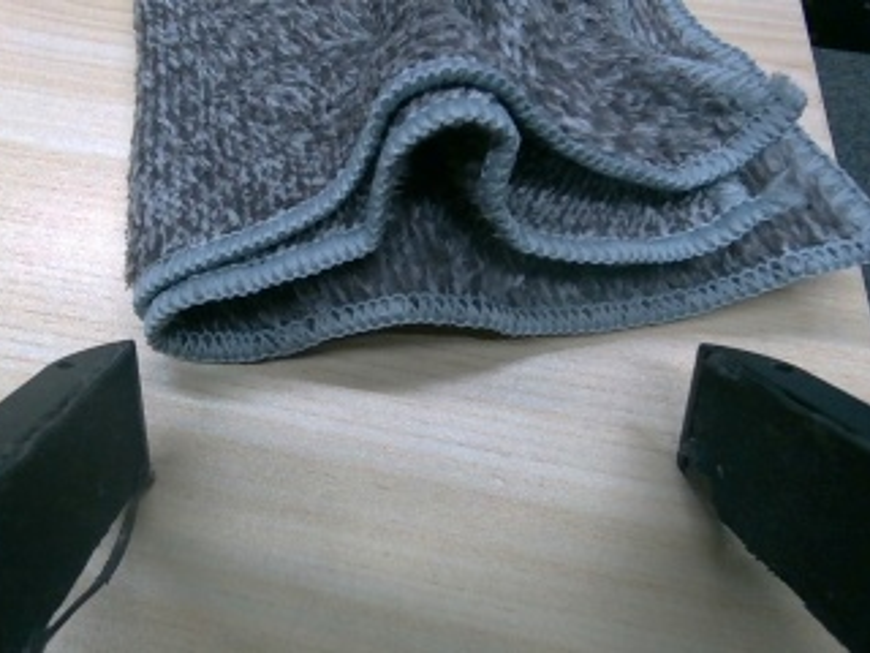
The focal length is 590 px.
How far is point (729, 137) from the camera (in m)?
0.10
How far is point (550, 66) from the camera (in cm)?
11.0
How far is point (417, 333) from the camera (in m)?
0.11
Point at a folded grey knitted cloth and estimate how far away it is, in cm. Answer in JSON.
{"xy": [466, 175], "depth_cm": 9.0}
